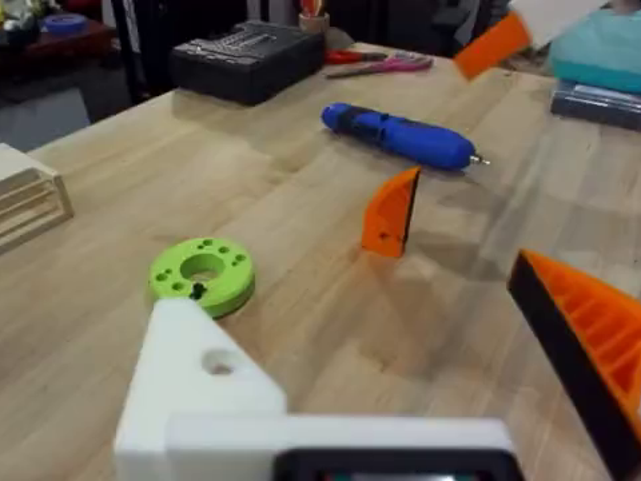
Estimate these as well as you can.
Report the depth value at the screwdriver at (399, 134).
=> It's about 59.6 centimetres away.
Judging from the image, how far is point (75, 461) from the holder at (170, 278)?
=> They're about 15.2 centimetres apart.
What's the depth to point (42, 324)?
=> Depth: 37.6 centimetres.
What's the distance from my viewpoint to the holder at (170, 278)?
=> Looks like 39.5 centimetres.
